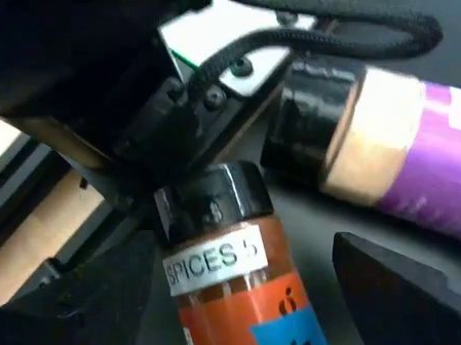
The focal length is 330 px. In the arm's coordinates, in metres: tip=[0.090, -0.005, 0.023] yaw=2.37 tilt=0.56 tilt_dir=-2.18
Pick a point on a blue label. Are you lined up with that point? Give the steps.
Blue label: at (290, 338)
Where the gripper would land: (236, 246)
Gap right in the image ≈ 0.015 m
Gap up in the image ≈ -0.027 m
Image right, in the arm's axes = (cos(yaw), sin(yaw)) = (cos(2.37), sin(2.37)) = (-0.717, 0.697)
Image up, in the arm's axes = (-sin(yaw), cos(yaw)) = (-0.697, -0.717)
Move = gap right × image right + gap up × image up = 0.015 × (-0.717, 0.697) + (-0.027) × (-0.697, -0.717) = (0.008, 0.030) m
New position = tip + move = (0.090, -0.005) + (0.008, 0.030) = (0.098, 0.025) m
Distance to move = √(0.008² + 0.030²) = 0.031 m
Lined up (within 0.02 m)? 0.031 ≥ 0.02, so no
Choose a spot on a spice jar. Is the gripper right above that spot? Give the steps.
Spice jar: at (237, 289)
Where the gripper would land: (236, 246)
Gap right in the image ≈ 0.000 m
Gap up in the image ≈ -0.013 m
Image right, in the arm's axes = (cos(yaw), sin(yaw)) = (cos(2.37), sin(2.37)) = (-0.717, 0.697)
Image up, in the arm's axes = (-sin(yaw), cos(yaw)) = (-0.697, -0.717)
Move = gap right × image right + gap up × image up = 0.000 × (-0.717, 0.697) + (-0.013) × (-0.697, -0.717) = (0.009, 0.009) m
New position = tip + move = (0.090, -0.005) + (0.009, 0.009) = (0.099, 0.004) m
Distance to move = √(0.009² + 0.009²) = 0.013 m
Lined up (within 0.02 m)? 0.013 < 0.02, so yes
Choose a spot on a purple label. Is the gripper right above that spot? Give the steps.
Purple label: at (459, 191)
Where the gripper would land: (236, 246)
Gap right in the image ≈ 0.068 m
Gap up in the image ≈ 0.016 m
Image right, in the arm's axes = (cos(yaw), sin(yaw)) = (cos(2.37), sin(2.37)) = (-0.717, 0.697)
Image up, in the arm's axes = (-sin(yaw), cos(yaw)) = (-0.697, -0.717)
Move = gap right × image right + gap up × image up = 0.068 × (-0.717, 0.697) + 0.016 × (-0.697, -0.717) = (-0.060, 0.036) m
New position = tip + move = (0.090, -0.005) + (-0.060, 0.036) = (0.030, 0.031) m
Distance to move = √((-0.060)² + 0.036²) = 0.070 m
Lined up (within 0.02 m)? 0.070 ≥ 0.02, so no
